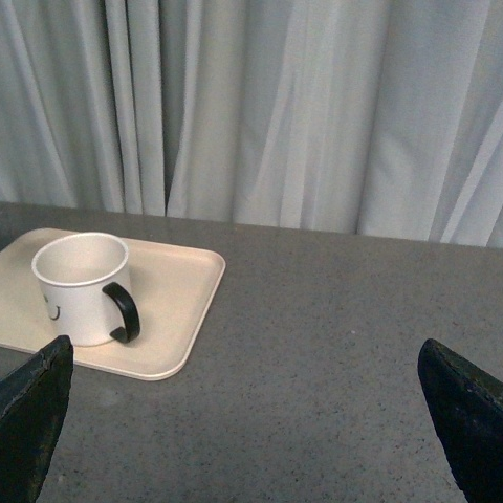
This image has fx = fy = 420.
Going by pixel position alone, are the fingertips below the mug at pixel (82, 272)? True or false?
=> true
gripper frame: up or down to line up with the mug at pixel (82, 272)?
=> down
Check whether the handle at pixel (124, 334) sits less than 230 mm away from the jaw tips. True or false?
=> false
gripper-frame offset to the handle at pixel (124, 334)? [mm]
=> left by 100, down by 216, forward by 256
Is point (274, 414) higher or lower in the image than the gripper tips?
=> lower
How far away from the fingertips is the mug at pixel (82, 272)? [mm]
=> 416
